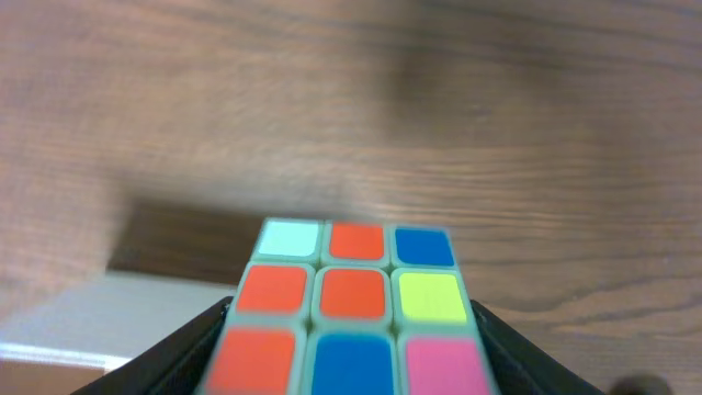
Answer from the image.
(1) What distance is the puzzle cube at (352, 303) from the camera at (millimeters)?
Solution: About 78 mm
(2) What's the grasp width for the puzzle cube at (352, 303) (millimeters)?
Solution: About 17 mm
